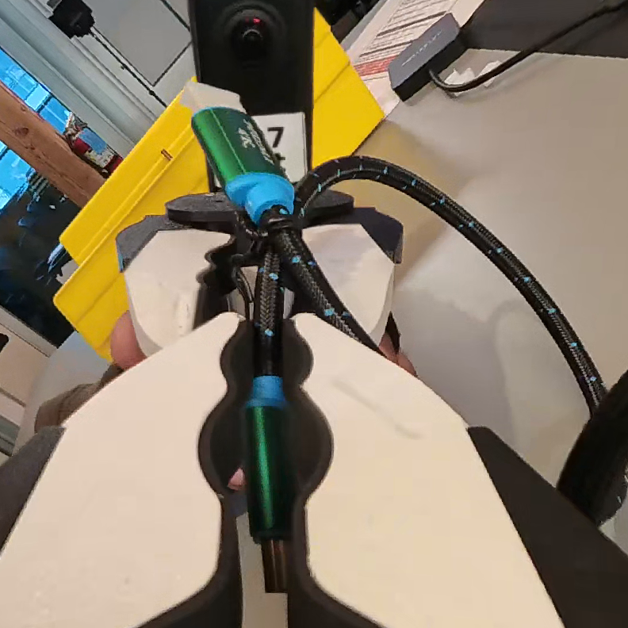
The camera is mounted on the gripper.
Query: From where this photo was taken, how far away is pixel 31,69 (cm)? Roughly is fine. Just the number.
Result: 489
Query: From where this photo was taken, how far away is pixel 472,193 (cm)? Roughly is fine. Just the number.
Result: 35
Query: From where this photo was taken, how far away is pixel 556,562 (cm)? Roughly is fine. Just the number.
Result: 7
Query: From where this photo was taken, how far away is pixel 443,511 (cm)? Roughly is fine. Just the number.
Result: 8
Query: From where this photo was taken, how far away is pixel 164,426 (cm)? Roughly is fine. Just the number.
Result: 9
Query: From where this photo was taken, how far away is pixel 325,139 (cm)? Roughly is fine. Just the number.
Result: 49
